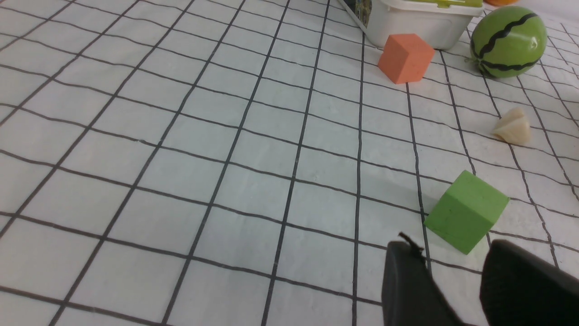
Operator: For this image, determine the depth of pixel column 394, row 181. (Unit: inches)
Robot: 12.5 in
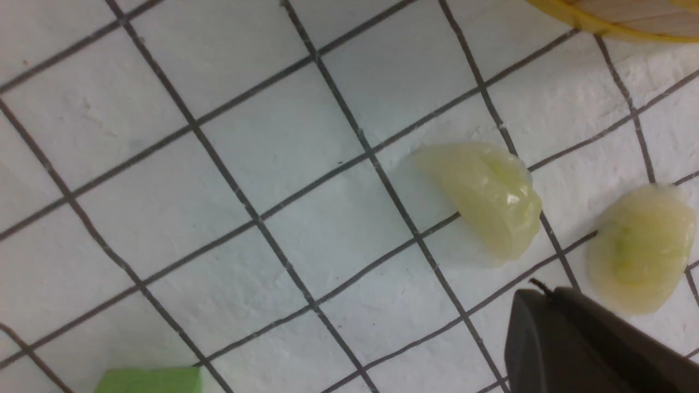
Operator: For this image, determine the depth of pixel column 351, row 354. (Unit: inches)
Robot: 7.8 in
